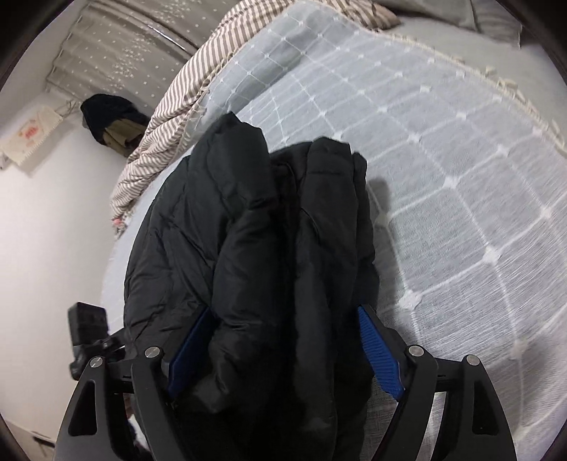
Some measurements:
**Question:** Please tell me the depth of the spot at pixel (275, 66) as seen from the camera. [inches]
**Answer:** 17

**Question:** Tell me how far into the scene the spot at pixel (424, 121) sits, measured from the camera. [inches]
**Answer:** 6

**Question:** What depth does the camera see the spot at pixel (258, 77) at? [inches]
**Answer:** 18

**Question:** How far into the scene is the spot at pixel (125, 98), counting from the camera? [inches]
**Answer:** 50

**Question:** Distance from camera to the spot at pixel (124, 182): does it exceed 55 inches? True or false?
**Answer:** False

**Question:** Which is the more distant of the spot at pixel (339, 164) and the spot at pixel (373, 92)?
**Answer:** spot at pixel (373, 92)

